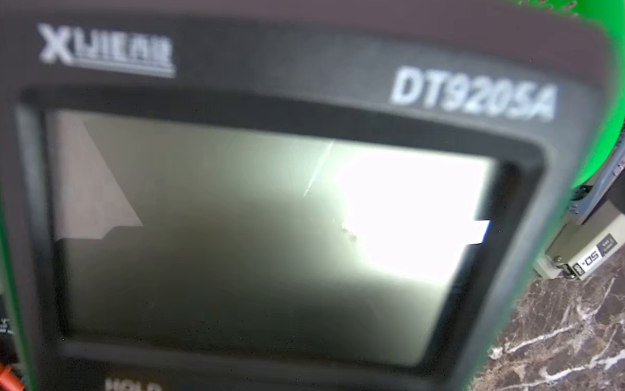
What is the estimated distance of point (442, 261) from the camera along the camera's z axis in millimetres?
56

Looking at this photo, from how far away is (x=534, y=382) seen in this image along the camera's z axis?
0.405 m

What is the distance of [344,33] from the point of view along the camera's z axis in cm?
4.5

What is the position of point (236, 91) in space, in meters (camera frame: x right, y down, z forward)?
(-0.010, -0.012, 0.043)

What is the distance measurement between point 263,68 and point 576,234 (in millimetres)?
419

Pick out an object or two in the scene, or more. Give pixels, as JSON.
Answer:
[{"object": "multimeter", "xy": [267, 236]}]

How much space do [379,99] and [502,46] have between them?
0.050 ft

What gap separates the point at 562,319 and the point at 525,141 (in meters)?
0.443

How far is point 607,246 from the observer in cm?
37.8

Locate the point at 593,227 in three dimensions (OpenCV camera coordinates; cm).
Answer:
(24.0, 2.8, 38.2)

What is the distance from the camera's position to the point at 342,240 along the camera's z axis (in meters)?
0.052

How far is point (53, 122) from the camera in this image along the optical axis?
0.131 ft

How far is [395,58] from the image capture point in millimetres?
47

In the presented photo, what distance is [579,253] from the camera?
1.223ft
